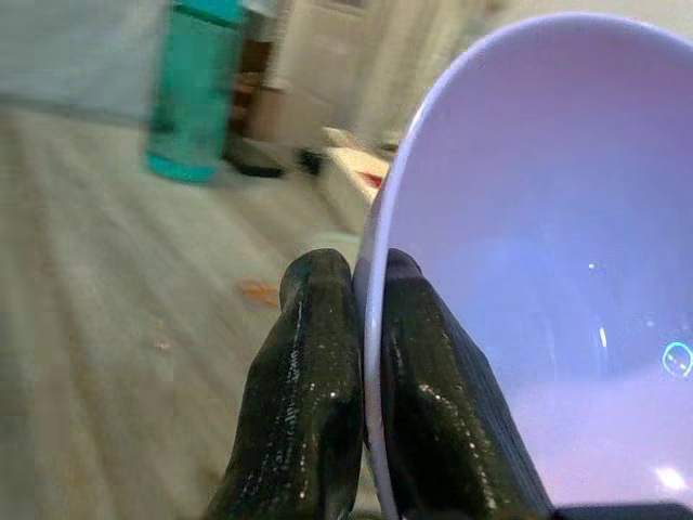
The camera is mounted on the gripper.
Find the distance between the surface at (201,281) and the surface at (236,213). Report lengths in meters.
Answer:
About 0.135 meters
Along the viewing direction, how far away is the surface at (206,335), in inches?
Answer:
About 10.6 inches
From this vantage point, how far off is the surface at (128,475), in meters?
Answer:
About 0.181 meters
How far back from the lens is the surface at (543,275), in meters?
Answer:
About 0.138 meters
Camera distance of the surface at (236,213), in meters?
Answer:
About 0.439 meters
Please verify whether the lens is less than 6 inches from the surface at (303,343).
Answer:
Yes
